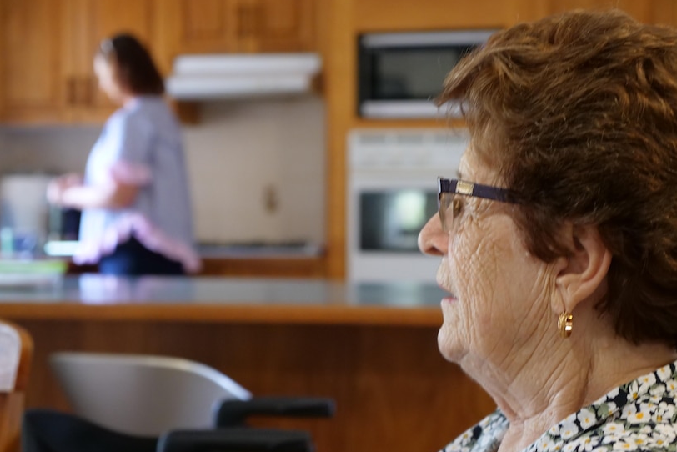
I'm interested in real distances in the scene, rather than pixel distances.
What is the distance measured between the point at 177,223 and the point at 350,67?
0.97m

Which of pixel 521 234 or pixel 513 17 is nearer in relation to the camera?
pixel 521 234

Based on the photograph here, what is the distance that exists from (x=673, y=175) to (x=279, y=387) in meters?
1.35

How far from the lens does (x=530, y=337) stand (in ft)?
2.72

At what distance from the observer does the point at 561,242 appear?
79cm

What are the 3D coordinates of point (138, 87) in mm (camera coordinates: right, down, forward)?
(-642, -447, 2860)

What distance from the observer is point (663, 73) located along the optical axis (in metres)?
0.74

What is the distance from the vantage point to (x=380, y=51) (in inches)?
138

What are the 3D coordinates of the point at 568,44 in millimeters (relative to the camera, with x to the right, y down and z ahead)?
(200, -158, 779)

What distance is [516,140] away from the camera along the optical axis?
79 cm

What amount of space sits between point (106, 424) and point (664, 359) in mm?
1263

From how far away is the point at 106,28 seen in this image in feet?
13.1

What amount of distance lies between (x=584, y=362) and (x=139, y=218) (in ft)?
7.69

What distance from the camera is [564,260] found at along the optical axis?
0.79 meters

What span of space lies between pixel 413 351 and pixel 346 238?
1.71m

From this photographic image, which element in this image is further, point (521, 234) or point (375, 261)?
point (375, 261)

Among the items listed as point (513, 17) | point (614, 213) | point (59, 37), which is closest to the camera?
point (614, 213)

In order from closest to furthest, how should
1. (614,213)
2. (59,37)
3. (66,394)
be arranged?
(614,213), (66,394), (59,37)

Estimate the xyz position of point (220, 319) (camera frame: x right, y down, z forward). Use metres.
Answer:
(-0.24, 0.19, 1.79)

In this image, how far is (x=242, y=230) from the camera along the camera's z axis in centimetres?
427

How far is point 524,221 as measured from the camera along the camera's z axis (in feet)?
2.65

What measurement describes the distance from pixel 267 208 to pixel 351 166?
33.3 inches

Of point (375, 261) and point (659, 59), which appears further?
point (375, 261)
